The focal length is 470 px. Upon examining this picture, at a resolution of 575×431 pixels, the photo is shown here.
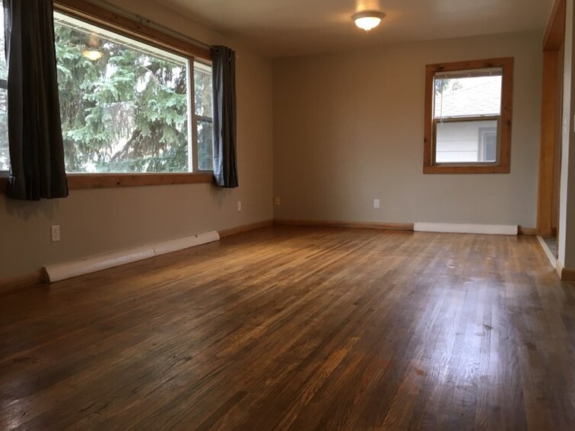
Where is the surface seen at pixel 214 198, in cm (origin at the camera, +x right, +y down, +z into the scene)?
(-85, -21, 546)

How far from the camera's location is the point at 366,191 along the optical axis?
6439mm

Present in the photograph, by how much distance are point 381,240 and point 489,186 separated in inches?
65.8

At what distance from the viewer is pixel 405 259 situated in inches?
163

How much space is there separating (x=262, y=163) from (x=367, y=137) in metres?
1.52

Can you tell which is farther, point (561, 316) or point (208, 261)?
point (208, 261)

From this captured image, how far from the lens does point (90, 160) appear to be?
152 inches

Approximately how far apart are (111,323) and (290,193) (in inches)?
182

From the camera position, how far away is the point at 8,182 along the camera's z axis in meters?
3.09

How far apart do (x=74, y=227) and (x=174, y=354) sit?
2058mm

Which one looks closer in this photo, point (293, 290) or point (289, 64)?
point (293, 290)

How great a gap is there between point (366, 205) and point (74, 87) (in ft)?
13.2

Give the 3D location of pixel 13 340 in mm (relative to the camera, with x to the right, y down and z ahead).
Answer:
(-1286, 588, 2184)

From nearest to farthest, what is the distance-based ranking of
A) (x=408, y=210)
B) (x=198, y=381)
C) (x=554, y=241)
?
(x=198, y=381)
(x=554, y=241)
(x=408, y=210)

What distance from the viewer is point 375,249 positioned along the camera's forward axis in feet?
15.3

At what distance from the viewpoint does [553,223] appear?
5521 mm

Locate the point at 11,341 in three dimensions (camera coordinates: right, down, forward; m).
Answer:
(-1.29, 0.59, 2.17)

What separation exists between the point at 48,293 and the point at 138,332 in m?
1.13

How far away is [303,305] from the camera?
2.73 m

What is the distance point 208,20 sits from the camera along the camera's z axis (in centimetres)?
500

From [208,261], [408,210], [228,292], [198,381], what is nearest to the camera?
[198,381]

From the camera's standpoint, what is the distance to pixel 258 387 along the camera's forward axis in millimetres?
1703

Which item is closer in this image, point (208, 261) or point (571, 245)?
point (571, 245)
